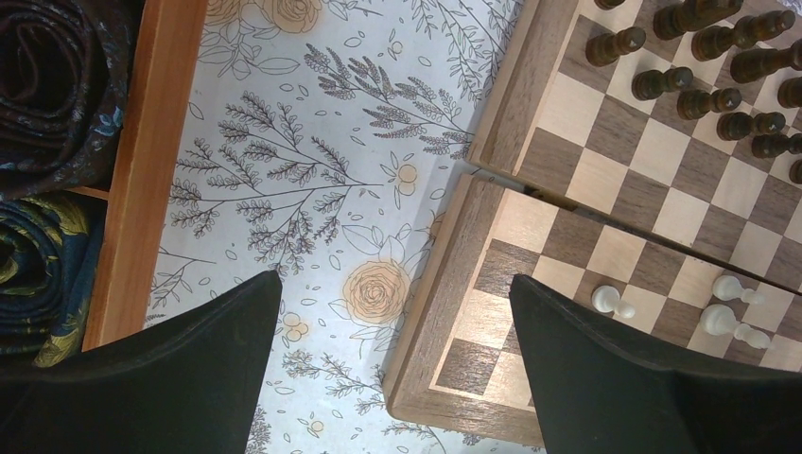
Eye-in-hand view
**Question:** How far is the square wooden chessboard seen at column 455, row 382 from the end of the gripper fingers? A rough figure will do.
**Answer:** It measures 4 inches.

**Question:** Does the floral cloth seen at column 68, row 38 sit on the left-hand side of the gripper in this picture? (yes/no)
**Answer:** Yes

**Question:** is the white pawn seen at column 605, row 298 on the gripper's right side
(yes/no)
**Answer:** Yes

**Question:** What is the depth gap between the gripper fingertips and the floral cloth seen at column 68, row 38, along the approach direction only? A rough figure will do.
**Answer:** Approximately 3 inches.

